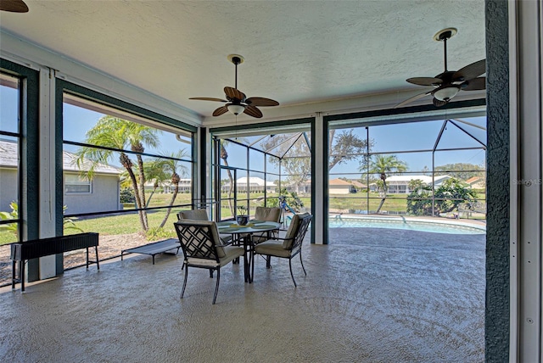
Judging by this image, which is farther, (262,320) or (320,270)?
(320,270)

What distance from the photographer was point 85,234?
12.5ft

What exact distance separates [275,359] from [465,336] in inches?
66.8

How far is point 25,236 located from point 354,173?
8.00 meters

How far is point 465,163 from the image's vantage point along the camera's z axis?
7.70 metres

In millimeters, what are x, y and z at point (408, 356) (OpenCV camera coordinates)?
(1064, 1361, 1964)

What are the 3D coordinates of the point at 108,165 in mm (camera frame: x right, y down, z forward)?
(-2980, -286, 4613)

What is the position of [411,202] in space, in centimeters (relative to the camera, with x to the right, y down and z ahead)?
(459, 68, 827)

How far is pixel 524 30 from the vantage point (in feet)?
2.06

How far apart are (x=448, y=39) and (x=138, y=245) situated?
20.5 ft

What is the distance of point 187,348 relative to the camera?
2047 millimetres

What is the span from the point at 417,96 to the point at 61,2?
4.31m

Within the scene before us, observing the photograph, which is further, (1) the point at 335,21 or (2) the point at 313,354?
(1) the point at 335,21

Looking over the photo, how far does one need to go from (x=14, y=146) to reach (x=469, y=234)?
32.7ft

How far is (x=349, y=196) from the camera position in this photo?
8906 mm

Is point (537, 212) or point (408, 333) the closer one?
point (537, 212)

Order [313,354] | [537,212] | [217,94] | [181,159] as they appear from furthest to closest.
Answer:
[181,159], [217,94], [313,354], [537,212]

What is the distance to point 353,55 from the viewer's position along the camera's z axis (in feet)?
11.9

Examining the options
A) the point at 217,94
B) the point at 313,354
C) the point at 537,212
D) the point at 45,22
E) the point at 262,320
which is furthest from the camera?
the point at 217,94

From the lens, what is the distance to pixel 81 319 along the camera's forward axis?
2.47 meters

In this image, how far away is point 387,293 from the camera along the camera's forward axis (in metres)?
3.06

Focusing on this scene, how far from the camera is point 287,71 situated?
13.6ft

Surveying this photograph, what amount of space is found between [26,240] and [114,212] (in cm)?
137
